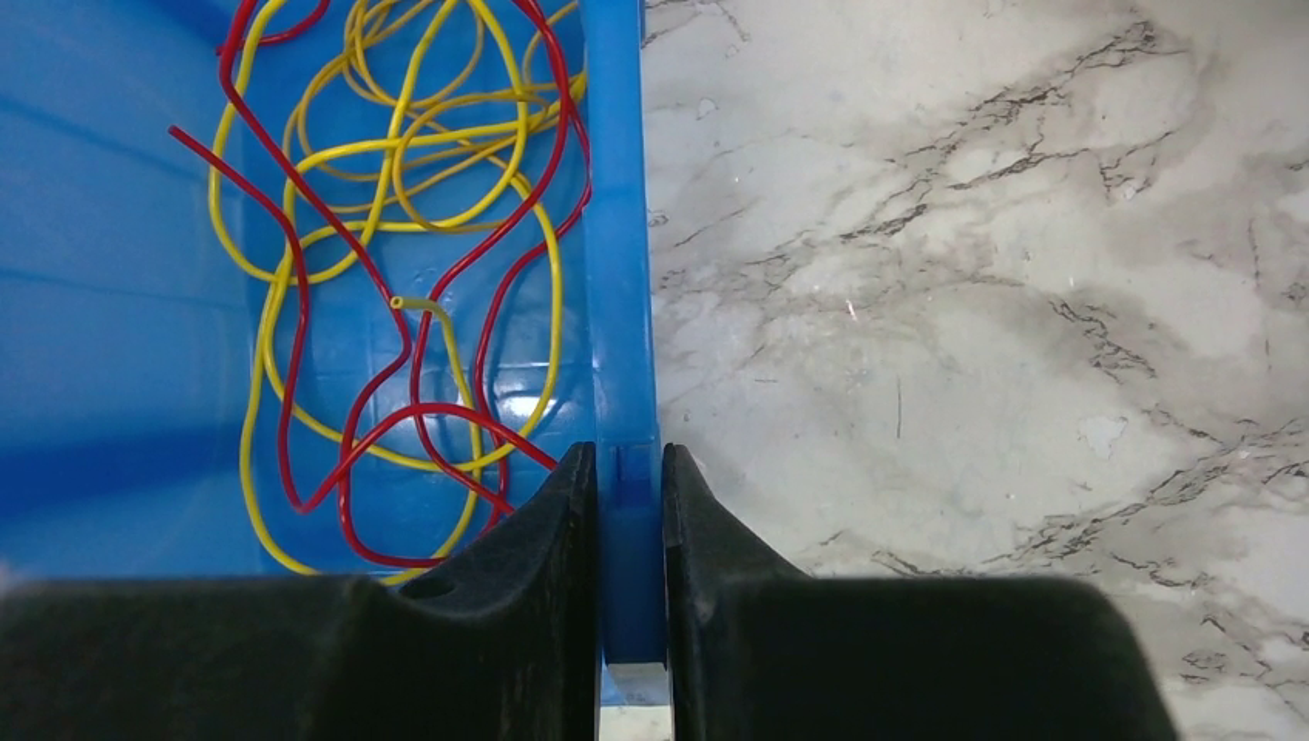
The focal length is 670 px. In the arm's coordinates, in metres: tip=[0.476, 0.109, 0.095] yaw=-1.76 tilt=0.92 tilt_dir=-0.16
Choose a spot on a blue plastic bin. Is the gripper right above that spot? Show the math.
Blue plastic bin: pixel (128, 304)
Where the gripper would land: (634, 459)
Error right in the image ≈ -0.140 m
Error up in the image ≈ 0.040 m
Image right, in the arm's axes = (cos(yaw), sin(yaw)) = (cos(-1.76), sin(-1.76)) = (-0.188, -0.982)
Image up, in the arm's axes = (-sin(yaw), cos(yaw)) = (0.982, -0.188)
Move = error right · image right + error up · image up = -0.140 · (-0.188, -0.982) + 0.040 · (0.982, -0.188) = (0.066, 0.130) m
Target = tip + move = (0.476, 0.109) + (0.066, 0.130) = (0.542, 0.239) m
Distance to move = √(0.066² + 0.130²) = 0.146 m
Lined up (within 0.02 m)? 0.146 ≥ 0.02, so no
